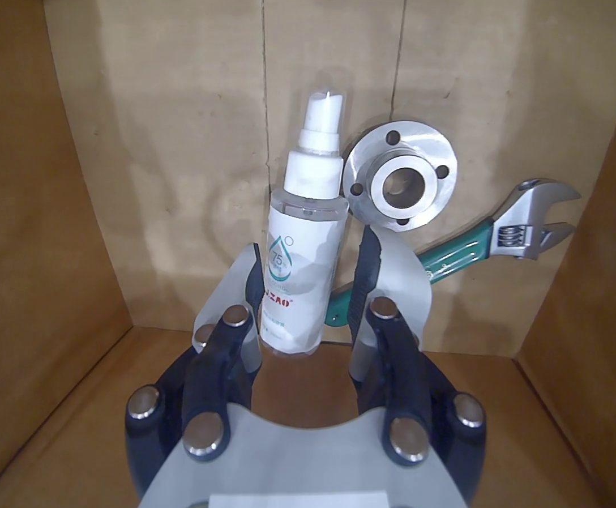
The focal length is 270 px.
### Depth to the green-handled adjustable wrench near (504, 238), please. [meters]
0.143 m

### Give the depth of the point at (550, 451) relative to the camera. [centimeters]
13.1 cm

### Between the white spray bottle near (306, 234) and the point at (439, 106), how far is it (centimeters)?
9.1 cm

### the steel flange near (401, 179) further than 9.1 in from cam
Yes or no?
no

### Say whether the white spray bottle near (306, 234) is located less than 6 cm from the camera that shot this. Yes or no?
no

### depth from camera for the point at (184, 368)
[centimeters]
8.2 cm

